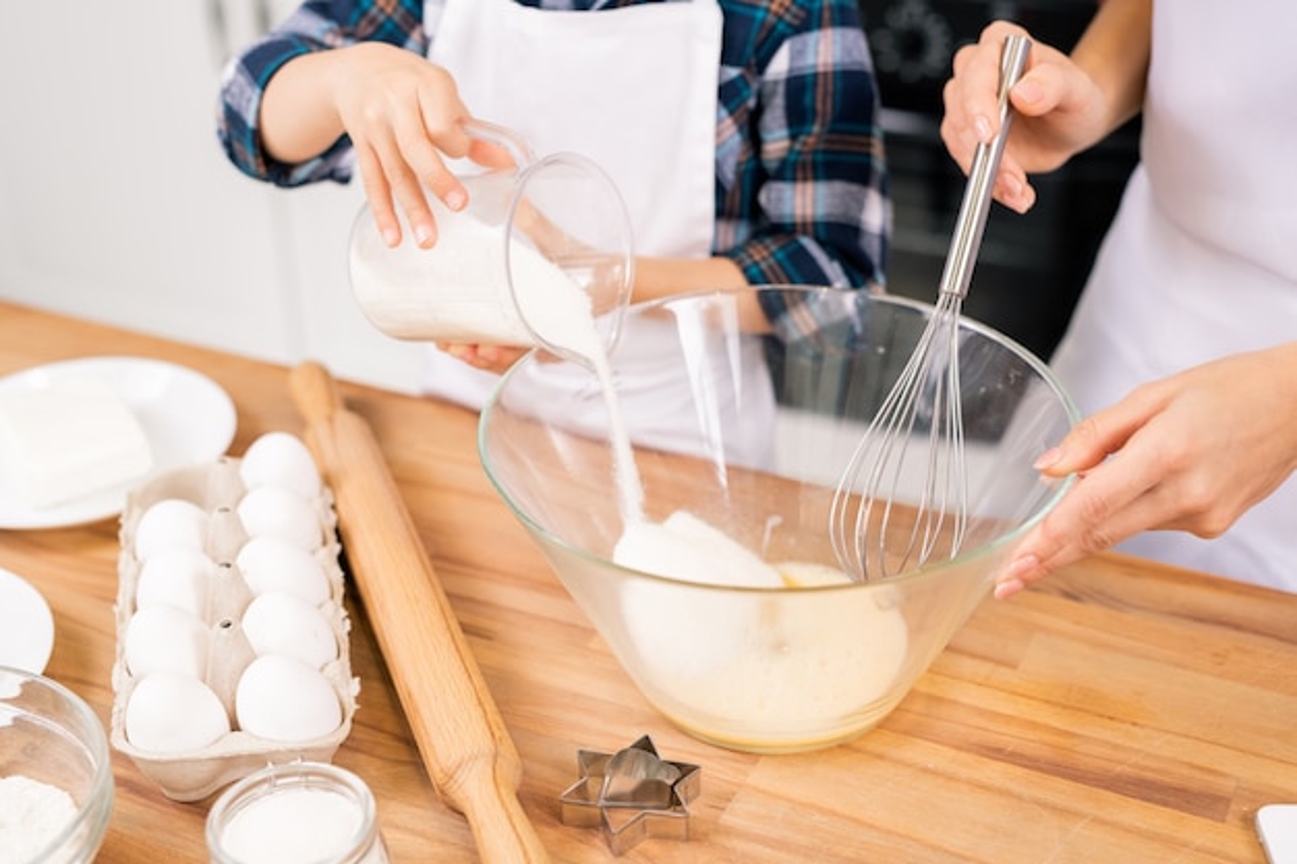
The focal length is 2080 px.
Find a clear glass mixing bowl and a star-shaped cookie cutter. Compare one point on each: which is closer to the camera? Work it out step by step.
Clear glass mixing bowl: at (761, 498), depth ≈ 111.6 cm
Star-shaped cookie cutter: at (630, 796), depth ≈ 91.5 cm
Depths: 91.5 < 111.6
Closer to the camera: star-shaped cookie cutter
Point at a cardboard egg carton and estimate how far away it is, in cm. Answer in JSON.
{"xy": [222, 635], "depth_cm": 94.4}
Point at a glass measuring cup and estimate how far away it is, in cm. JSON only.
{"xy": [506, 260], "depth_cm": 97.1}
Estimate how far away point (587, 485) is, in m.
1.076
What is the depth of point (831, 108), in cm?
127.2
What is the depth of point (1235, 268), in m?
1.188
